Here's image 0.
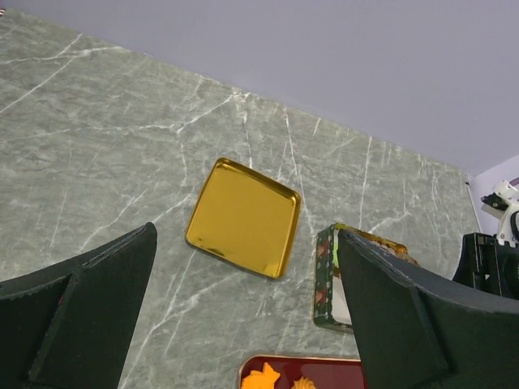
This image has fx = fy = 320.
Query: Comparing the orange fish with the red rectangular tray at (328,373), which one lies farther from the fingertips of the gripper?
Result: The red rectangular tray
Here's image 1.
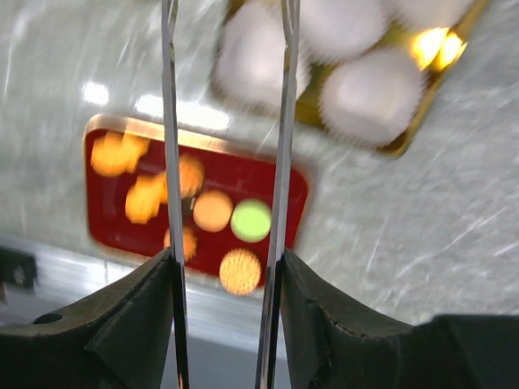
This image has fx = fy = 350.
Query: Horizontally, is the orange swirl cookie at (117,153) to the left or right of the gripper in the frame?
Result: Left
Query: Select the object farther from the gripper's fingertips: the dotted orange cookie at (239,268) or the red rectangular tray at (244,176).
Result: The dotted orange cookie
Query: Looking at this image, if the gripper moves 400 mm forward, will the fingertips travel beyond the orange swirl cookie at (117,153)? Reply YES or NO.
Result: YES
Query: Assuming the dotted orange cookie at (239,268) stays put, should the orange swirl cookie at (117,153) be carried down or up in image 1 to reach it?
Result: Down
